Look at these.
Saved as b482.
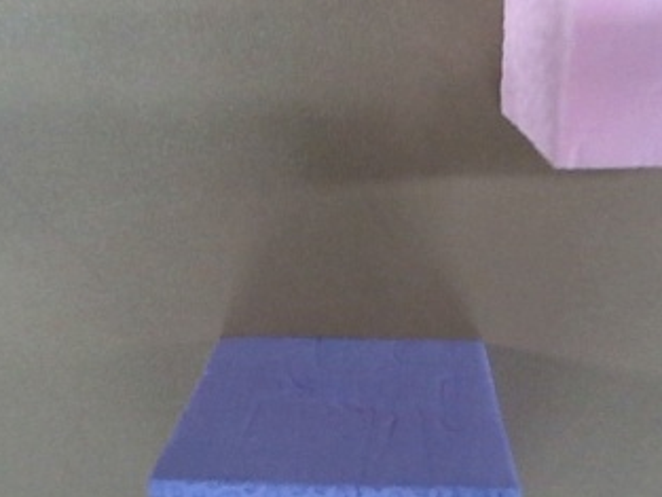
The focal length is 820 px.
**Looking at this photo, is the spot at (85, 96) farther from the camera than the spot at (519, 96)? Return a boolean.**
true

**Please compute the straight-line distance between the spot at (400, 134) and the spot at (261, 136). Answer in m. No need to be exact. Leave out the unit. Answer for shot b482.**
0.03

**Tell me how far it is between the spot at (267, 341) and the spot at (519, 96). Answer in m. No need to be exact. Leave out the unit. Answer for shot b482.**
0.08

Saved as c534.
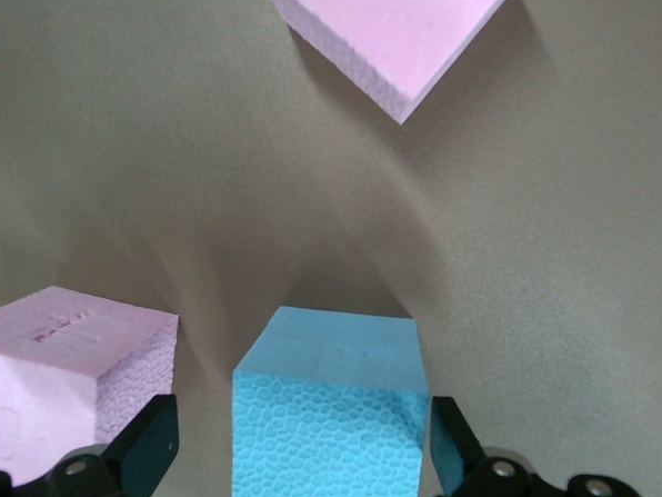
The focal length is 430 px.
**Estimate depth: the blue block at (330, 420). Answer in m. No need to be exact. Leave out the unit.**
0.13

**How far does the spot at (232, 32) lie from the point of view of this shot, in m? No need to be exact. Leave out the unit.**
0.17

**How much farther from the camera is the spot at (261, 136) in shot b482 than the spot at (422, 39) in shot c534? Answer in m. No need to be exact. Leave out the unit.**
0.07

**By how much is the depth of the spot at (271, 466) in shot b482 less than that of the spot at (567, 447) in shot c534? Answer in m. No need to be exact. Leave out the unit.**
0.05

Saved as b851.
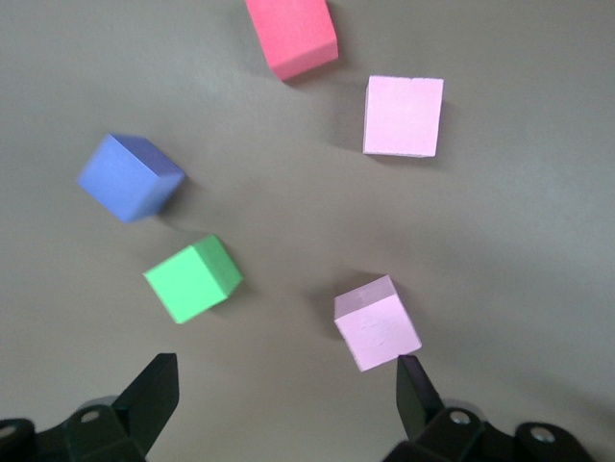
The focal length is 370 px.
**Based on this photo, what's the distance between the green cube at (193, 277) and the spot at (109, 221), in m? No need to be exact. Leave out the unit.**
0.14

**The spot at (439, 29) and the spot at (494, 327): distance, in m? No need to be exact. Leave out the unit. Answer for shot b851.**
0.31

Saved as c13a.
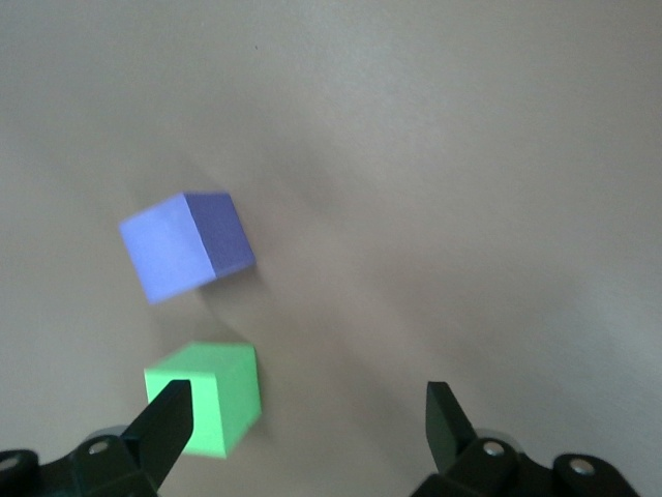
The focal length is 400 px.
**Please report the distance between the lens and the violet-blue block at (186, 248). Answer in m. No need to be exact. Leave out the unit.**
0.27

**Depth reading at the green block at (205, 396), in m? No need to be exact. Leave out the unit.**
0.28

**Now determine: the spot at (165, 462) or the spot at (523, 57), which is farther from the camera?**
spot at (523, 57)

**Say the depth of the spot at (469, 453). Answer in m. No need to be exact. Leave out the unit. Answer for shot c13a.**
0.10

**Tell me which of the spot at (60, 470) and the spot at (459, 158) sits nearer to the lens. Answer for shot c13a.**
spot at (60, 470)

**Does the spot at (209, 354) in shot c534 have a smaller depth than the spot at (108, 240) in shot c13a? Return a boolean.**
true

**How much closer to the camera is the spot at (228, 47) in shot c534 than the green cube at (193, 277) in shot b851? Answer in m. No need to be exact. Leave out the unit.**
0.19

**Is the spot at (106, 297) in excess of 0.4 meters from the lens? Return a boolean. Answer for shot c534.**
false

